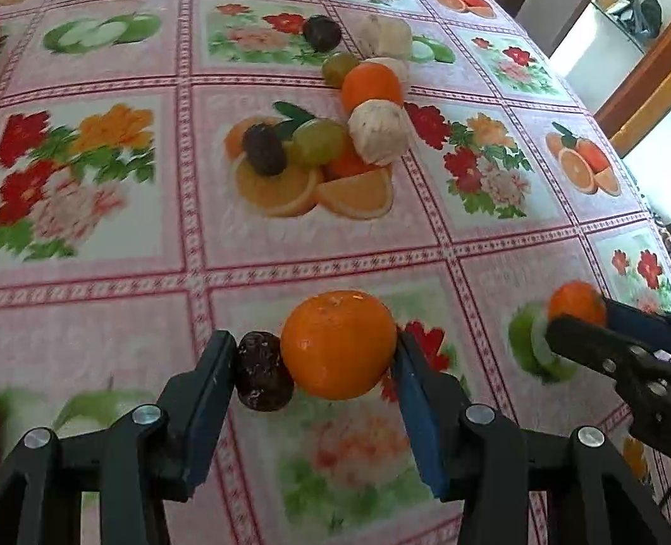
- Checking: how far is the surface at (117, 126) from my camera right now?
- About 0.164m.
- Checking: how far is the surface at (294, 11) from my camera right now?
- About 0.257m.
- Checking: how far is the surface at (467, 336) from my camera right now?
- About 0.174m.
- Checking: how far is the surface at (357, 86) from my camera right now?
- About 0.194m.
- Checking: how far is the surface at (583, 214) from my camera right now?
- About 0.244m.
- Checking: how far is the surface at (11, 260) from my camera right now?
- About 0.121m.
